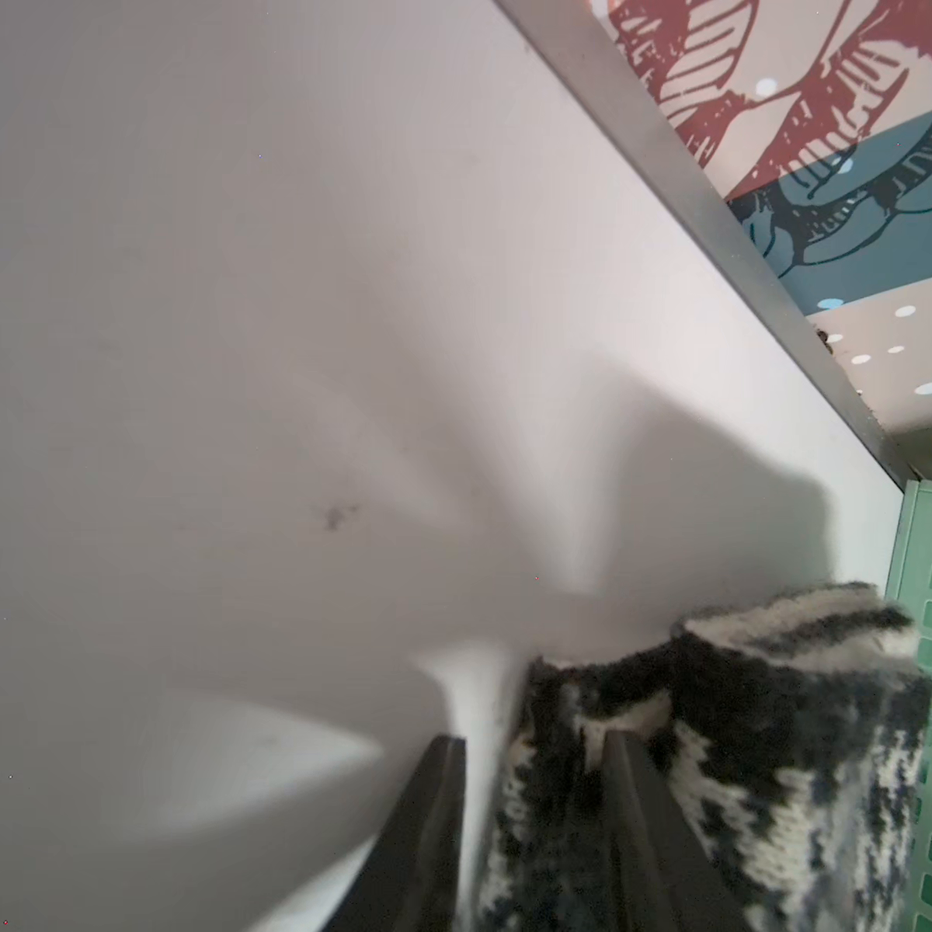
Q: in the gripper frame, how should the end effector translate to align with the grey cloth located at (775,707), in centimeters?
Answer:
4.1cm right and 1.1cm up.
